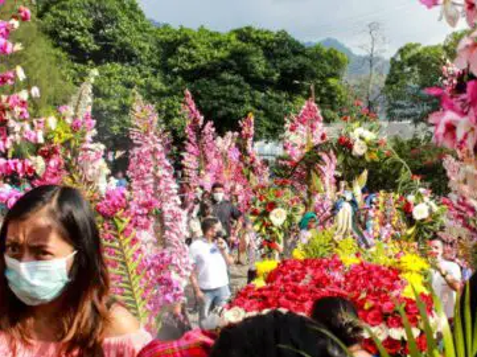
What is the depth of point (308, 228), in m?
9.480
